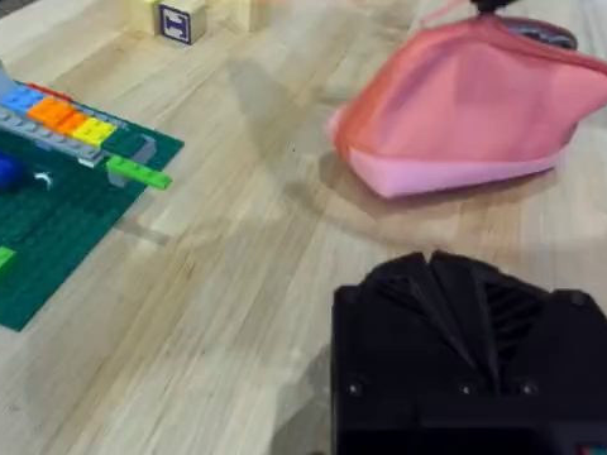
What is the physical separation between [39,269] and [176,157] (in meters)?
0.115

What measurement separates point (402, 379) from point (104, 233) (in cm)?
20.7

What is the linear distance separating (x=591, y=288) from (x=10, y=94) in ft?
1.206

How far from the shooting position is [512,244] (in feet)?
1.052

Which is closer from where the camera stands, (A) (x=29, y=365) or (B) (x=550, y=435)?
(B) (x=550, y=435)

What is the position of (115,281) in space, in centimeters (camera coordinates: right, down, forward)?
(-10.2, 2.9, 25.4)

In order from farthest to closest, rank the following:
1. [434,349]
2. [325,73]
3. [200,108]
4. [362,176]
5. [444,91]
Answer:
[325,73], [200,108], [362,176], [444,91], [434,349]

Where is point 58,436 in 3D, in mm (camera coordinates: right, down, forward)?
(-105, 90, 202)

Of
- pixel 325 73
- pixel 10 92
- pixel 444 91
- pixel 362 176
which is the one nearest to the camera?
pixel 10 92

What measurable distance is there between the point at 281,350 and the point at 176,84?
243mm

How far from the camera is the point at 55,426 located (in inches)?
8.04

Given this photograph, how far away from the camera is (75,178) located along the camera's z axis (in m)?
0.291

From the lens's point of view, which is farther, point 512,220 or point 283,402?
point 512,220

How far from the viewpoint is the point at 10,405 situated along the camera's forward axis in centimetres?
20.7

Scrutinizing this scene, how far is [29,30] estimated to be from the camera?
393mm

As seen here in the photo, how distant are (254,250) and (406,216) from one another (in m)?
0.112

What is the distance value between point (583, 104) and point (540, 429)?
270 mm

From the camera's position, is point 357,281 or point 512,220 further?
point 512,220

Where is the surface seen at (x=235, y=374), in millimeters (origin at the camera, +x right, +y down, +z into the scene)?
(-34, 74, 231)

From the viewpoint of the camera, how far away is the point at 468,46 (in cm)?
26.2

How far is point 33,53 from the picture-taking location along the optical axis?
37.3 cm

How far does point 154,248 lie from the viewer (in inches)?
10.69

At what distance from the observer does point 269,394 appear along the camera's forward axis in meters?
0.226
